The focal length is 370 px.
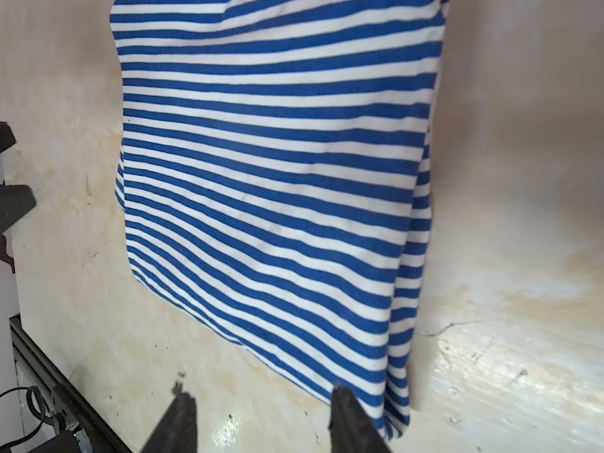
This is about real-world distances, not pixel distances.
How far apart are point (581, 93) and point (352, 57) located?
2.84 inches

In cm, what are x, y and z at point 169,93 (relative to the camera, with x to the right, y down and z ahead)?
(-7.9, -7.4, 20.9)

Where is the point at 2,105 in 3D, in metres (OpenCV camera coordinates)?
(-0.419, -0.158, 0.468)

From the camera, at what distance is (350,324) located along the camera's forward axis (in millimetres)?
148

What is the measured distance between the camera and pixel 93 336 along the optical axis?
0.392 meters

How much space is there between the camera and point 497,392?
15.5 cm

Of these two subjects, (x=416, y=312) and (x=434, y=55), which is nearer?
(x=434, y=55)

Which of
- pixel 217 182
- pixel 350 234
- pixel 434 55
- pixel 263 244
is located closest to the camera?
pixel 434 55

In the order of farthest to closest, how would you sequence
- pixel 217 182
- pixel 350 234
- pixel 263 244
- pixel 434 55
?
pixel 217 182, pixel 263 244, pixel 350 234, pixel 434 55

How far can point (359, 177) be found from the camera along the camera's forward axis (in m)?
0.145

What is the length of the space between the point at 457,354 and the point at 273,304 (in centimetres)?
7.8

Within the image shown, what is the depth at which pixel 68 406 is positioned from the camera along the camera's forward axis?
44.8cm

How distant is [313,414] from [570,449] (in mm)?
114

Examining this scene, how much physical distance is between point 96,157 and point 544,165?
331 mm

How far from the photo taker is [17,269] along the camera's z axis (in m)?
0.533

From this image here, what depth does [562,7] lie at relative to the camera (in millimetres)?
120

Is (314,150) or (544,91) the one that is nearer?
(544,91)

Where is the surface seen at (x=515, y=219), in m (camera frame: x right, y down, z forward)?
(0.074, -0.003, 0.139)

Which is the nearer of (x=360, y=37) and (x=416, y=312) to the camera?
(x=360, y=37)

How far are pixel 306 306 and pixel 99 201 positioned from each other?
0.261 metres

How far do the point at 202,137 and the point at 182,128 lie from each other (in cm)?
1.8

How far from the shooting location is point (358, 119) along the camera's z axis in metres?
0.145

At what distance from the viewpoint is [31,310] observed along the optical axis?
0.523m
